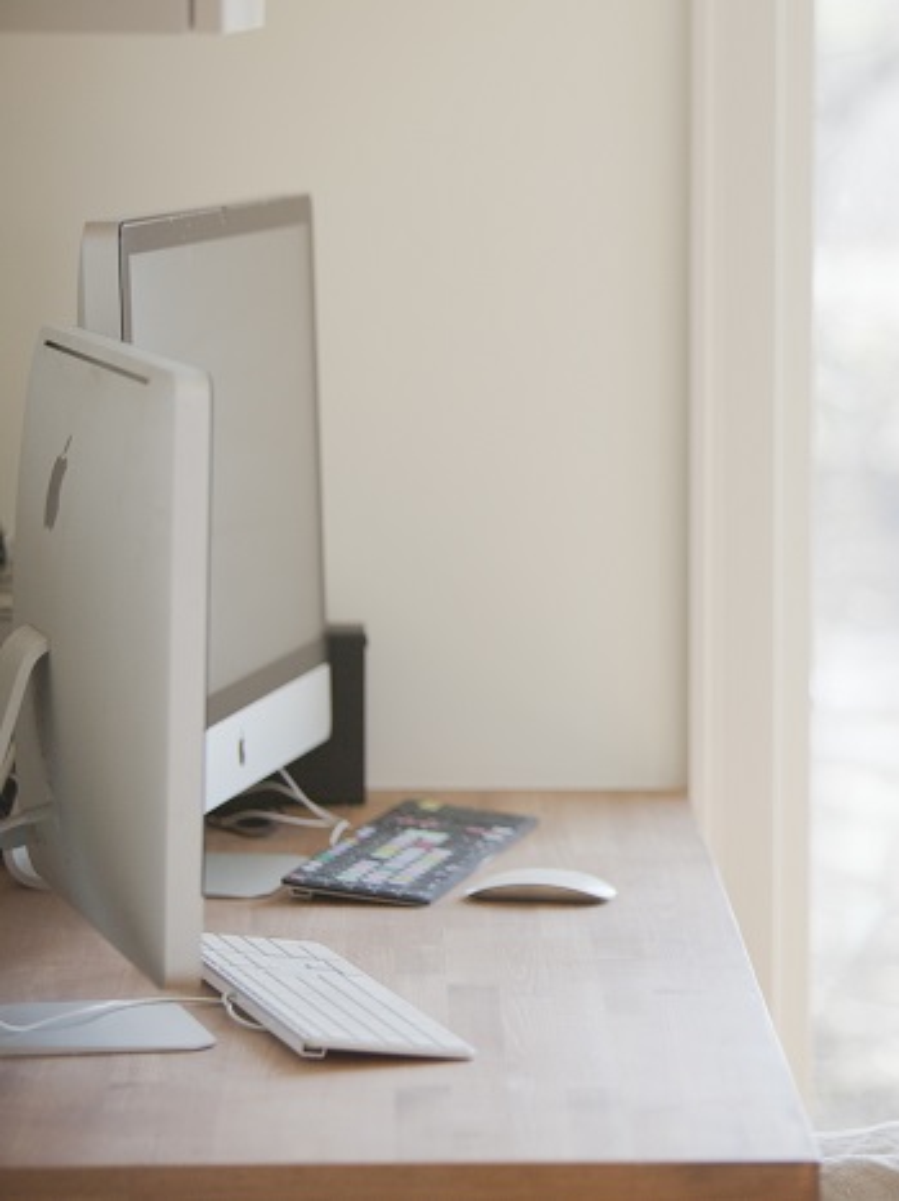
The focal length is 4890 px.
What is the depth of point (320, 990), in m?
3.314
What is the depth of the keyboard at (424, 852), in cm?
373.1
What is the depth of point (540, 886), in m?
3.638
